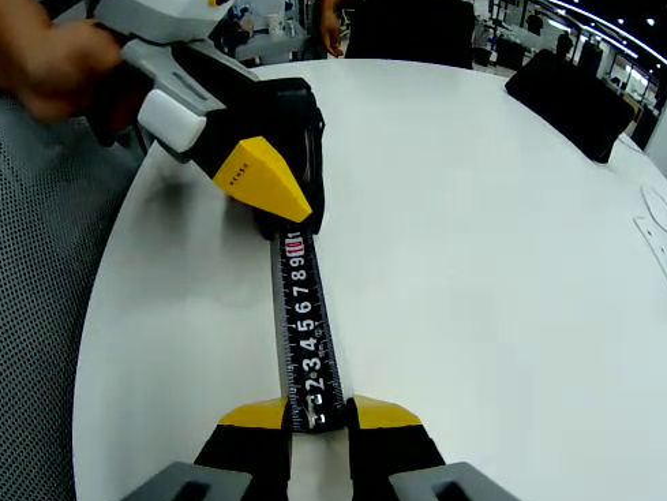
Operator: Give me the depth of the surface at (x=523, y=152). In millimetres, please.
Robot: Maybe 272 mm.
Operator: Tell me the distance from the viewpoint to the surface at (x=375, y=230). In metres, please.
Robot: The surface at (x=375, y=230) sits about 0.188 m away.
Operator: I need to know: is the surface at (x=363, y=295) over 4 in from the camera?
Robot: yes
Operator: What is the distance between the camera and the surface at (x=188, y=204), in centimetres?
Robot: It's roughly 20.4 cm from the lens.
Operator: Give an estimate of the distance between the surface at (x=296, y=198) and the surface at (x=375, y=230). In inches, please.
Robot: 2.7 in
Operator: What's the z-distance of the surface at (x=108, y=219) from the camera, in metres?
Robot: Around 0.202 m.
